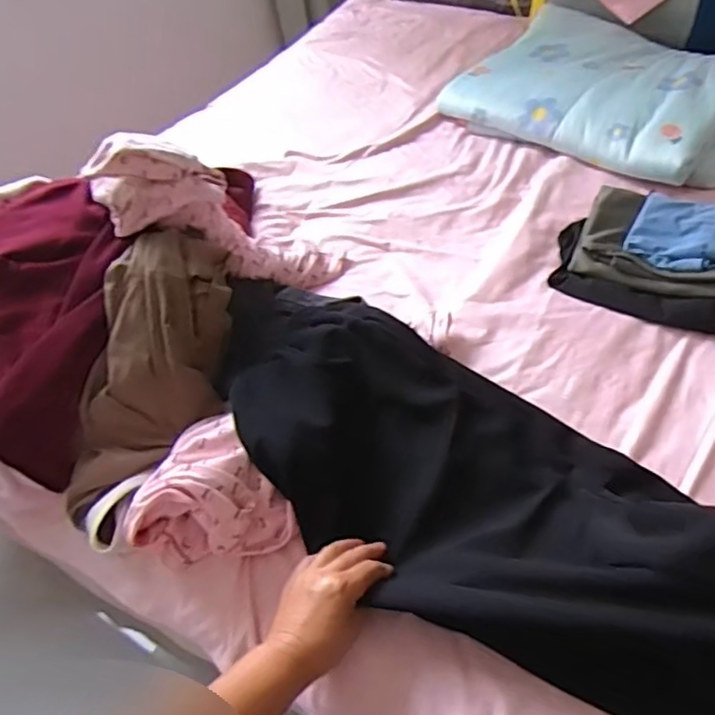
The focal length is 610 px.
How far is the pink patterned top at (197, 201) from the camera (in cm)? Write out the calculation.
Opposite edges: (80, 171), (344, 259)
True size ≈ 39.0 cm
Size in the image = √((344 - 80)² + (259 - 171)²) = 278 px
Depth = focal length · true size / size in the image = 610 · 39.0 / 278 = 85.6 cm
